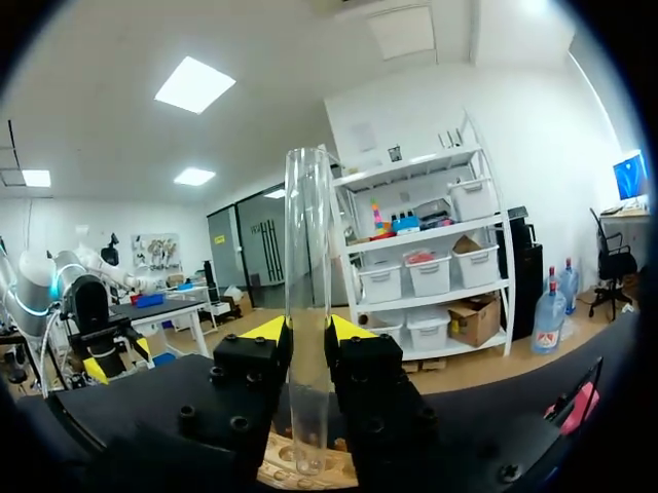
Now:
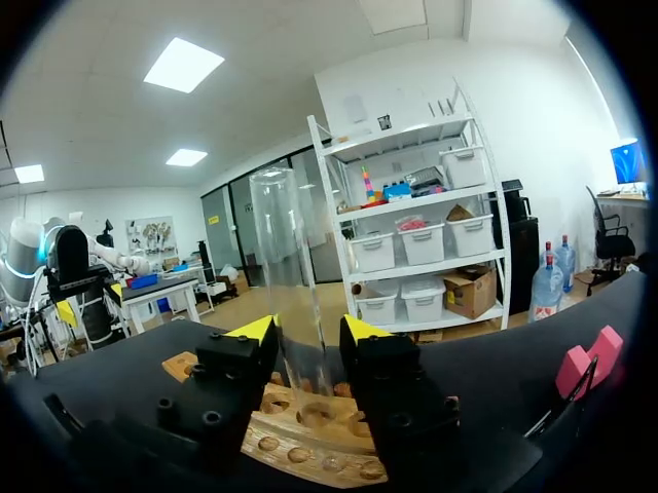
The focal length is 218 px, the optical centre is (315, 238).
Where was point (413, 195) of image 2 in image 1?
[421, 227]
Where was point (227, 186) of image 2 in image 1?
[234, 206]
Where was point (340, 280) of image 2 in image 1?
[346, 306]
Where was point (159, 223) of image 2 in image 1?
[165, 240]
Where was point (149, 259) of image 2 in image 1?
[153, 275]
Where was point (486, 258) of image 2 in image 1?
[491, 288]
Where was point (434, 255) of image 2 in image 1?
[440, 286]
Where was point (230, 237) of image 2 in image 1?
[236, 258]
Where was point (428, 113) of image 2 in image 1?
[437, 143]
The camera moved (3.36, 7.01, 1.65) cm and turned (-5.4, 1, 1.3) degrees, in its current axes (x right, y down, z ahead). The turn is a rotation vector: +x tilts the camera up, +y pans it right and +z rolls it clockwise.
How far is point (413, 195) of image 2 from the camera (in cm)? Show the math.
Match in image 1: (421, 227)
Lens distortion: too large to triangulate
Depth ≈ 129.9 cm
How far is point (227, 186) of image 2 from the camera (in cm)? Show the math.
Match in image 1: (234, 206)
Lens distortion: too large to triangulate
Depth ≈ 418.8 cm
